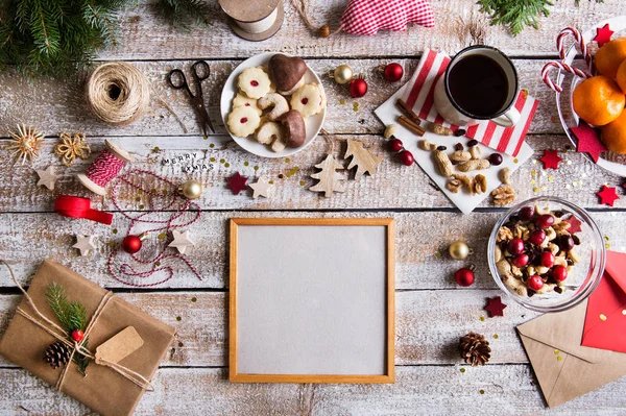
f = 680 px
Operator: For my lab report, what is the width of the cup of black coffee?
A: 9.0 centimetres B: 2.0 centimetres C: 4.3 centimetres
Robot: A
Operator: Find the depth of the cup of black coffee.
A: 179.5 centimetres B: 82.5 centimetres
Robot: B
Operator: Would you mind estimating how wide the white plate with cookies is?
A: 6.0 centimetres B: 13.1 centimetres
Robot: B
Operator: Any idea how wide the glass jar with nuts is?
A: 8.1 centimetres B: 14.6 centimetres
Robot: B
